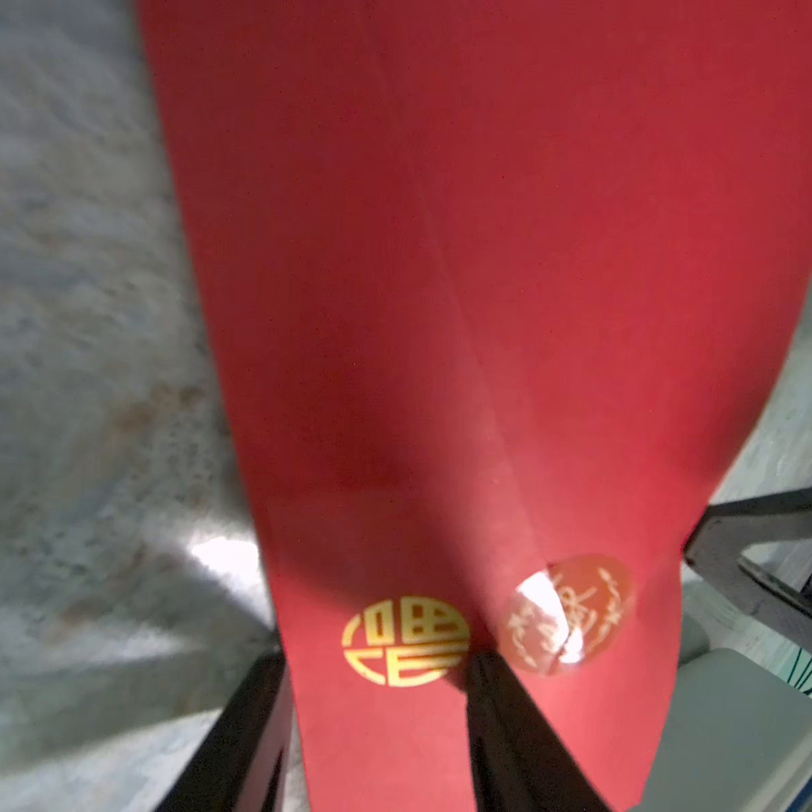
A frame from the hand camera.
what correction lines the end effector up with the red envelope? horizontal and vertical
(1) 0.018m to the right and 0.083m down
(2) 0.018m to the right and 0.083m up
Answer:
(2) 0.018m to the right and 0.083m up
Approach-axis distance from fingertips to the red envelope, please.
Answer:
0.007m.
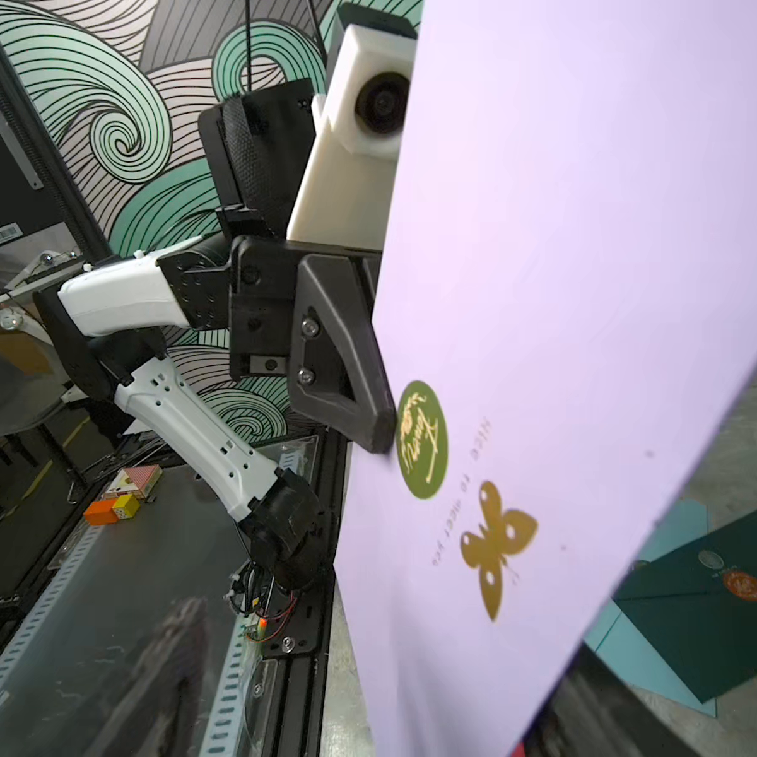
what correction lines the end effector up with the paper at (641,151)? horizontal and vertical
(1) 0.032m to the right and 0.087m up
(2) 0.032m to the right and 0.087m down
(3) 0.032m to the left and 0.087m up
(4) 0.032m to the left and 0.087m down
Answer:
(1) 0.032m to the right and 0.087m up
